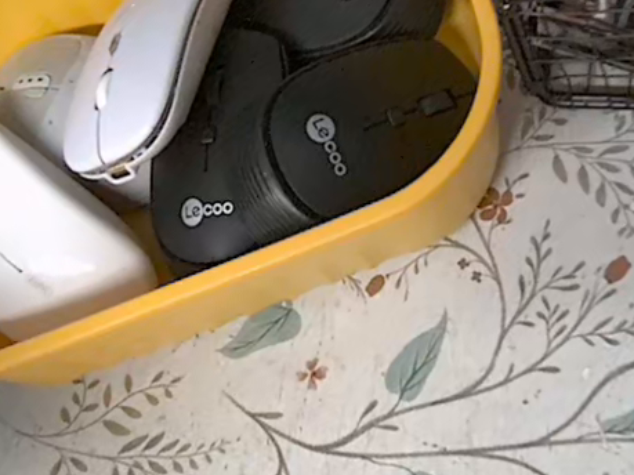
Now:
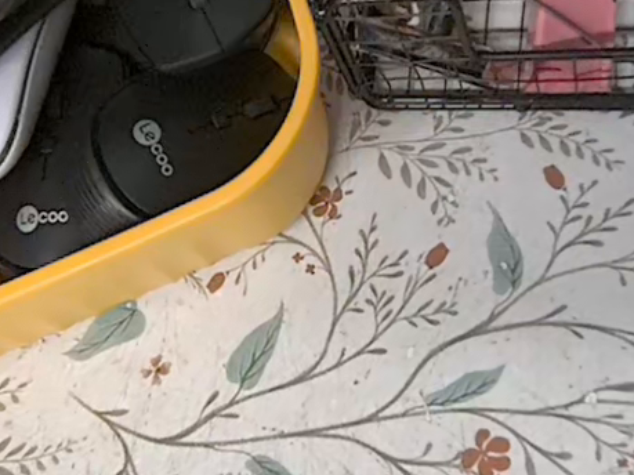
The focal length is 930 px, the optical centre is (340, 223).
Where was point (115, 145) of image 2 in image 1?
[286, 140]
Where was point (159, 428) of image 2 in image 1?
[314, 435]
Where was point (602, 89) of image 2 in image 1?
out of view
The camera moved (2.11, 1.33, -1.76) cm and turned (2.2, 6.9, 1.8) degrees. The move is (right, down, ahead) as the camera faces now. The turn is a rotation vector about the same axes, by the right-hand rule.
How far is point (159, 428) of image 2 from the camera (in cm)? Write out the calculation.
Same point in image 1: (314, 435)
Lens distortion: small, but non-square pixels can throw off triangulation
Estimated depth ≈ 34.5 cm
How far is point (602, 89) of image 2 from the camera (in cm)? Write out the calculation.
Same point in image 1: out of view, so can't triangulate
Estimated depth ≈ 34.4 cm
